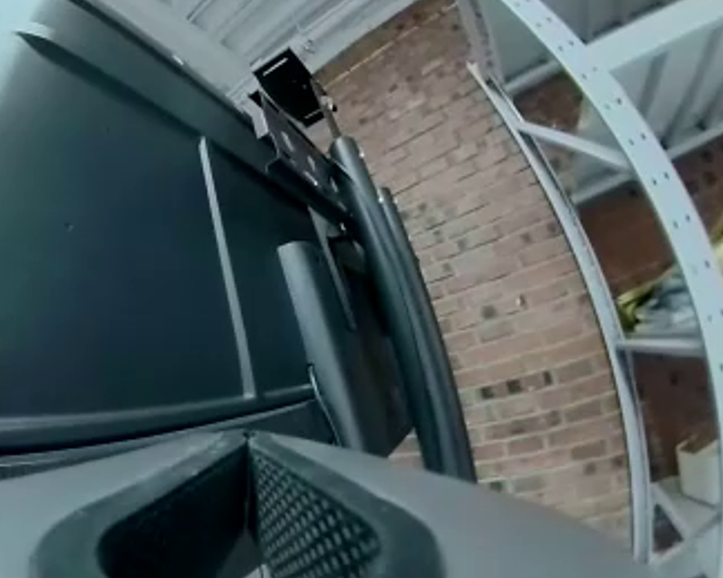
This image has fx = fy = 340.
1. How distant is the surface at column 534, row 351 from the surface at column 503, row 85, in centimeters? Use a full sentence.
As the crow flies, the surface at column 503, row 85 to the surface at column 534, row 351 is 84.8 centimeters.
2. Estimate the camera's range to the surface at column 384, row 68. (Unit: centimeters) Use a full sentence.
The depth of the surface at column 384, row 68 is 136.6 centimeters.
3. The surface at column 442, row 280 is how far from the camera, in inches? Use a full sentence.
In this image, the depth of the surface at column 442, row 280 is roughly 46.9 inches.
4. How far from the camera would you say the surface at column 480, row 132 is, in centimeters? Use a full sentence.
The estimated depth of the surface at column 480, row 132 from the camera is 117.1 centimeters.
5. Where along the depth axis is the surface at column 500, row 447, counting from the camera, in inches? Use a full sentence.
The estimated depth of the surface at column 500, row 447 from the camera is 41.2 inches.
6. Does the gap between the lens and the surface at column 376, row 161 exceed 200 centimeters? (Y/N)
N
